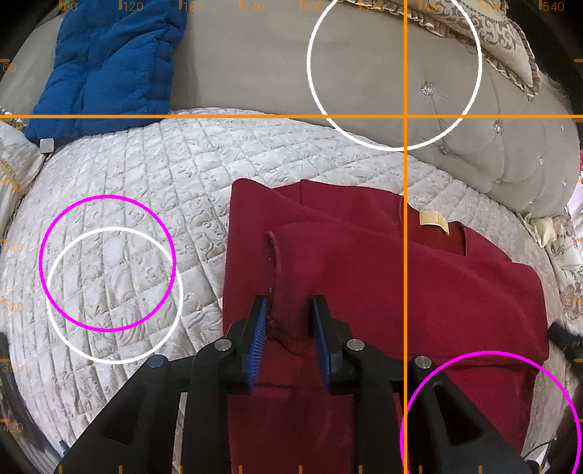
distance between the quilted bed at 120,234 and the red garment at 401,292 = 245 mm.
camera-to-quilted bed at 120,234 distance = 170 mm.
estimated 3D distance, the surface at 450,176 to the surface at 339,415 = 409 mm.
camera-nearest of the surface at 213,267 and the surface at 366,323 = The surface at 366,323.
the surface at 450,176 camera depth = 320 mm.
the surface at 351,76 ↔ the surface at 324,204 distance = 248 mm.
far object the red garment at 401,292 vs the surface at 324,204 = The surface at 324,204.
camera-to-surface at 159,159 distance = 232 mm.
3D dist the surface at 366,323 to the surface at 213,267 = 121 mm.
